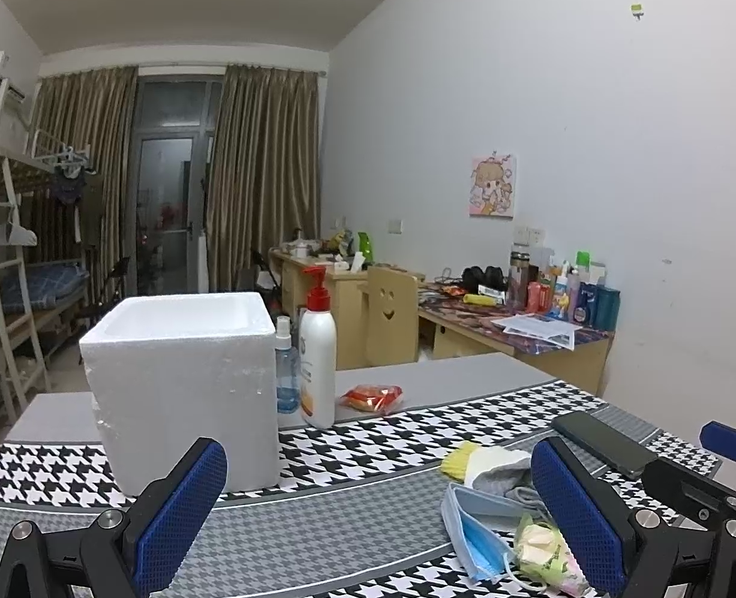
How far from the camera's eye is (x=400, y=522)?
0.285m

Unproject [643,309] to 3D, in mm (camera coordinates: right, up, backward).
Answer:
(934, -15, -1005)

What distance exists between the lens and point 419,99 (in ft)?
7.104

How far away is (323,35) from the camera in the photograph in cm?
322.3

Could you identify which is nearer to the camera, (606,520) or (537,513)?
(606,520)

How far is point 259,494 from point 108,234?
12.325 ft

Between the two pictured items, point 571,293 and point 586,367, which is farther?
point 571,293

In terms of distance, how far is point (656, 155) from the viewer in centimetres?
90.7

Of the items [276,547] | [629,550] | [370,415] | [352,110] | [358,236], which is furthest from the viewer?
[352,110]

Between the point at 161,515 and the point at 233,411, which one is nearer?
the point at 161,515

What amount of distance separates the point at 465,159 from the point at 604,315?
1120mm

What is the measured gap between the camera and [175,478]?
79 millimetres

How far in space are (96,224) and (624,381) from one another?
159.26 inches

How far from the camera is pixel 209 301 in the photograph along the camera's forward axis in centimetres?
41.6

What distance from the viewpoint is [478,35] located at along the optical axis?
161.5 cm

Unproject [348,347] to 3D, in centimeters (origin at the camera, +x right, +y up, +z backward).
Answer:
(-10.7, -26.8, -203.5)

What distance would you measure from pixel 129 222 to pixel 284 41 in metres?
2.552

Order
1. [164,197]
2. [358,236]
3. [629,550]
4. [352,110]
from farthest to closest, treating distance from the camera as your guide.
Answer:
[164,197]
[352,110]
[358,236]
[629,550]

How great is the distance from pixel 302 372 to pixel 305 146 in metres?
3.799

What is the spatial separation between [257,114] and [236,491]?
3.951m

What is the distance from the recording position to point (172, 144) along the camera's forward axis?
3.297 m

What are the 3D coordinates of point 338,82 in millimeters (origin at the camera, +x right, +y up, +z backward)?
(-319, 2291, -3412)

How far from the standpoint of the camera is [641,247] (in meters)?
1.004
